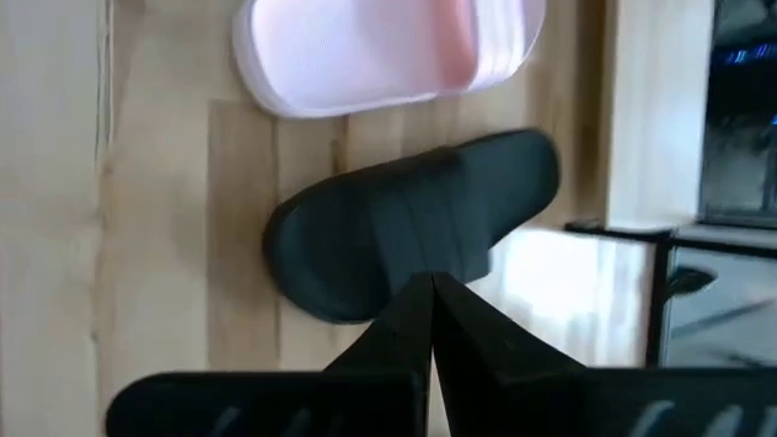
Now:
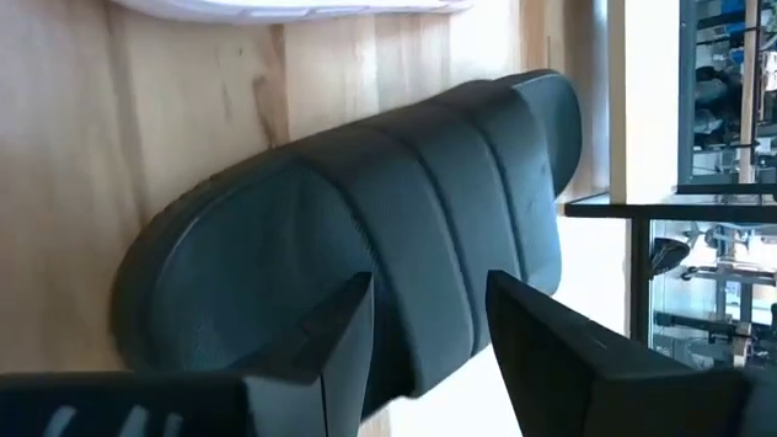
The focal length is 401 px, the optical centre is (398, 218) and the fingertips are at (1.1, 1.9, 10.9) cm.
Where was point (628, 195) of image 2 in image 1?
[610, 220]
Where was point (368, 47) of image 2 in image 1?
[398, 120]
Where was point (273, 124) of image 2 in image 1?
[340, 162]
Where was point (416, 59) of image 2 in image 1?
[431, 124]
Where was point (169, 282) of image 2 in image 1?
[285, 233]
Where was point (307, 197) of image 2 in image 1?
[349, 200]
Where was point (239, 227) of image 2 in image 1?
[315, 212]
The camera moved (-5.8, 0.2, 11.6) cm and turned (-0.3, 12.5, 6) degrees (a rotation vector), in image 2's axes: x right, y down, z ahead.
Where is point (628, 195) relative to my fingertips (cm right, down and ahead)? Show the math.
In image 1: (610, 220)
Lens distortion: small
Without the rotation = (610, 220) rotated by (0.3, -12.5, -6) degrees = (507, 202)
Shift in x = 507 - 628 = -121 px
Pixels from centre = 507 - 398 = 109 px
Depth = (focal length * move right - pixels from centre * move ahead) / shift = (401 * (-5.8) - 109 * 11.6) / (-121) = (-2325.8 - 1264.4) / (-121) = -3590.2 / (-121) = 29.7 cm
Right of the camera ~ 17.3 cm
Down from the camera ~ -1.8 cm
From the fingertips = (right, down, depth) - fingertips = (17.3, -1.8, 29.7) - (1.1, 1.9, 10.9) = (16.2, -3.7, 18.8) cm
Would closing now pinch that exact spot? no
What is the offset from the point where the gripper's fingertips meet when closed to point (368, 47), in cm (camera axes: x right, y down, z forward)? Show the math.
In image 1: (398, 120)
Lens distortion: small
Without the rotation = (398, 120) rotated by (0.3, -12.5, -6) degrees = (298, 120)
Shift in y = 120 - 47 = 73 px
Pixels from centre = 120 - 218 = -98 px
Depth = (focal length * move down - pixels from centre * move ahead) / shift = (401 * 0.2 - (-98) * 11.6) / 73 = (80.2 - (-1136.8)) / 73 = 1217 / 73 = 16.7 cm
Right of the camera = (x - centre x) * depth / focal length = (368 - 398) * 16.7 / 401 = -1.2 cm
Down from the camera = (y - centre y) * depth / focal length = (47 - 218) * 16.7 / 401 = -7.1 cm
From the fingertips = (right, down, depth) - fingertips = (-1.2, -7.1, 16.7) - (1.1, 1.9, 10.9) = (-2.3, -9.0, 5.8) cm
Would closing now pinch that exact spot? no
